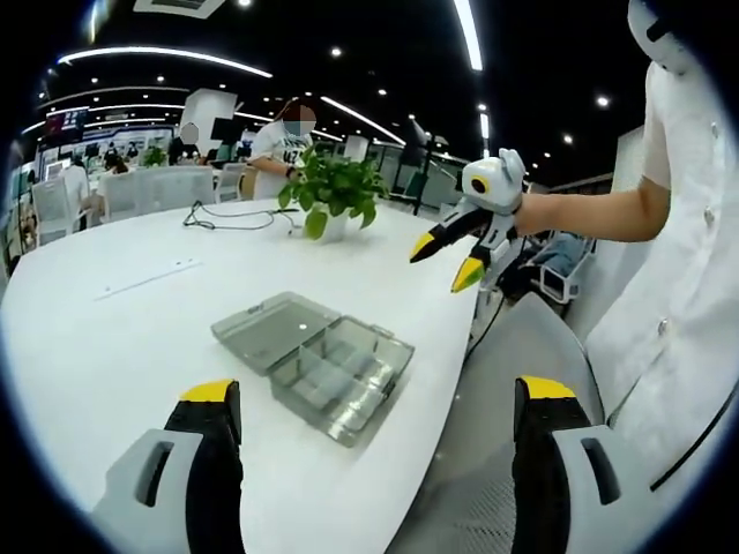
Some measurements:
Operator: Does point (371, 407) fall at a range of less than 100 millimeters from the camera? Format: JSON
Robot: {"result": false}
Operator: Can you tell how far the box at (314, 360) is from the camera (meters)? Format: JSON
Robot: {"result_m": 0.26}
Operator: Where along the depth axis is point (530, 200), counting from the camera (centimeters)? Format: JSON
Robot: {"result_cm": 29}
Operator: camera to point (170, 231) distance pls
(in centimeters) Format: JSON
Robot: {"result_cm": 57}
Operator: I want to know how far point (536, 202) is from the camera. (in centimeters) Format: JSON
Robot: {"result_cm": 29}
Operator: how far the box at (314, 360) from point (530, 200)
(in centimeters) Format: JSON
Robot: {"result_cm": 36}
